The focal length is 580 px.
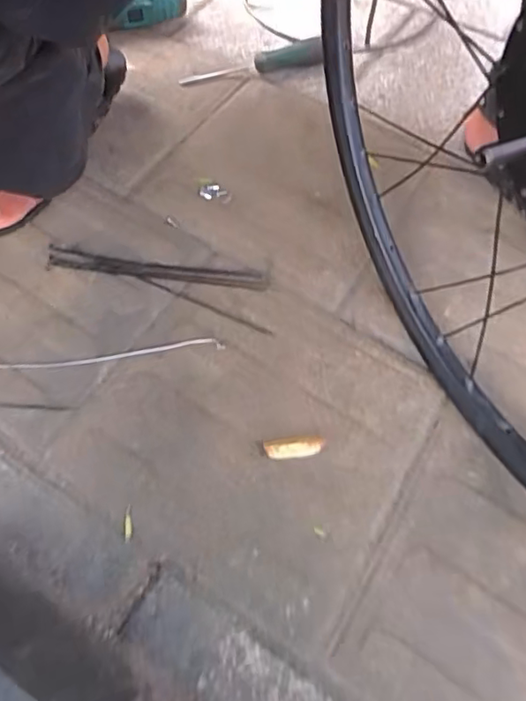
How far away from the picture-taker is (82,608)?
0.428m

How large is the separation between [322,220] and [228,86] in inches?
9.17

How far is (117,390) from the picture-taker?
19.73 inches

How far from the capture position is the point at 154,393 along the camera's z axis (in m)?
0.502

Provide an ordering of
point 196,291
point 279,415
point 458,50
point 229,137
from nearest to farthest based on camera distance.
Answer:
point 279,415 → point 196,291 → point 229,137 → point 458,50

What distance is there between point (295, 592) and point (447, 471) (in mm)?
154

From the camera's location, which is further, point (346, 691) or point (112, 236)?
point (112, 236)

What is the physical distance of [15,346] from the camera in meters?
0.507

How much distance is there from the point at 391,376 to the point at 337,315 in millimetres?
75

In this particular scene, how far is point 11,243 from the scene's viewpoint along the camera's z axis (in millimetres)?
551

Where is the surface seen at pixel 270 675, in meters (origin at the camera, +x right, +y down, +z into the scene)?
(0.004, 0.211, 0.418)

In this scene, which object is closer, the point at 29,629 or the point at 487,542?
the point at 29,629

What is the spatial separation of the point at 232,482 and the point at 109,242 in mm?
263

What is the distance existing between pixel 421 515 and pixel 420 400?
0.310 ft

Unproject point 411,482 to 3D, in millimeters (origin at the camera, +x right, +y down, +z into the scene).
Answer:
(117, 101, 486)

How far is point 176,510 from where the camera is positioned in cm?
46.4

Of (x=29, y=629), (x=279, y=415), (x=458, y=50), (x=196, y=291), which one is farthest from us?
(x=458, y=50)

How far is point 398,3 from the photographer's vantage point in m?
0.767

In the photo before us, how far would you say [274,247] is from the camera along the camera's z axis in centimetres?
57.4

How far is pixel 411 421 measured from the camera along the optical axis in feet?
1.665

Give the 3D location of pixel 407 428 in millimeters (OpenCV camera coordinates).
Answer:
(119, 61, 504)

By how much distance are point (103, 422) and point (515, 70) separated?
1.276 feet

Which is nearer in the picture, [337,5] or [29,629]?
[29,629]
